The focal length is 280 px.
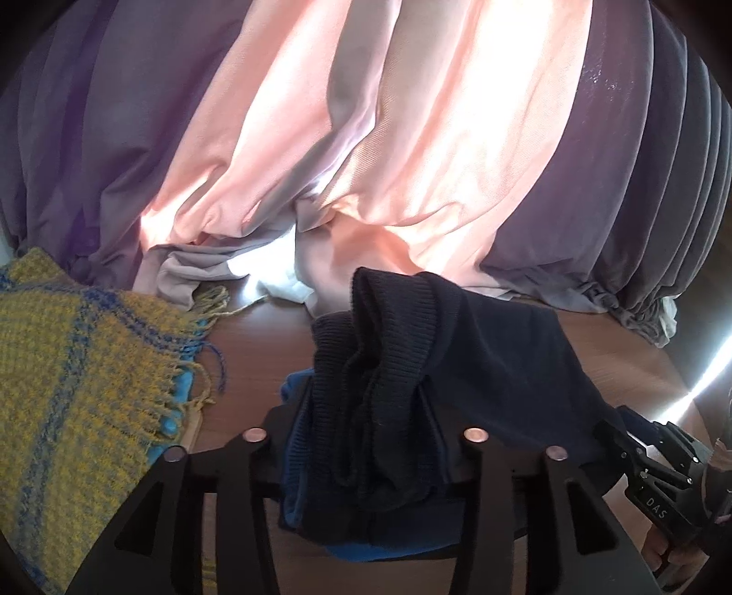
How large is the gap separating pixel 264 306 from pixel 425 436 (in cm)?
32.7

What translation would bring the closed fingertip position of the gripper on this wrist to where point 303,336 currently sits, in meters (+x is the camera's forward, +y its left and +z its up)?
(0.213, 0.074, 0.002)

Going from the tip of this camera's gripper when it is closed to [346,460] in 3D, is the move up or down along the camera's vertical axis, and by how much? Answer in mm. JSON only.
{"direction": "down", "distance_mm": 18}

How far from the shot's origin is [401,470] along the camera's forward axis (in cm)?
8.4

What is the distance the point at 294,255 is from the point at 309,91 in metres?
0.207

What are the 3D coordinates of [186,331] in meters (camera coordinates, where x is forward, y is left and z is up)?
(0.289, 0.209, -0.025)

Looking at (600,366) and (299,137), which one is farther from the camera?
(600,366)

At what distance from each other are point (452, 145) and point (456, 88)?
0.071 m

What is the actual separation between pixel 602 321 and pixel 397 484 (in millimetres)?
757

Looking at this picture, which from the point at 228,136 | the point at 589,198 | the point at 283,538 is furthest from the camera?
the point at 589,198

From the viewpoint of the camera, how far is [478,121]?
0.254 m

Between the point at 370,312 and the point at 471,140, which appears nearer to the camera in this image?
the point at 370,312

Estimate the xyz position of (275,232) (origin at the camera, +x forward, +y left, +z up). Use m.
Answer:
(0.348, 0.115, 0.101)

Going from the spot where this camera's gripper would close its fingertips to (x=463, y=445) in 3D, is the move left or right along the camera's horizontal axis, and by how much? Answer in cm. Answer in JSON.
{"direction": "right", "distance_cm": 2.8}

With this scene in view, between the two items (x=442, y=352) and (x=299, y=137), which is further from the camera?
(x=299, y=137)

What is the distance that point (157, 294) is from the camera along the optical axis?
315 mm

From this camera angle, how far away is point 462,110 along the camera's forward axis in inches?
9.80

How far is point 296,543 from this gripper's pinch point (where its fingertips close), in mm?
154

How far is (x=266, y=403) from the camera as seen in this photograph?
0.872ft

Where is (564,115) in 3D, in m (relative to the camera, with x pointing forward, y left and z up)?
(0.202, -0.230, 0.223)

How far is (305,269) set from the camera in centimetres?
35.2

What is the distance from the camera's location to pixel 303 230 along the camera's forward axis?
323 millimetres

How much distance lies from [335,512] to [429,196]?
1.045ft

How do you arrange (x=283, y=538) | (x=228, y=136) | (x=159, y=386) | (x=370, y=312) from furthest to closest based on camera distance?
(x=228, y=136) > (x=159, y=386) > (x=283, y=538) > (x=370, y=312)

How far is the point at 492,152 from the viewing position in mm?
266

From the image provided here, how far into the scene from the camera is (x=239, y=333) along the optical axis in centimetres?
32.4

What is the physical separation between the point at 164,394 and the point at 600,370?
0.659 meters
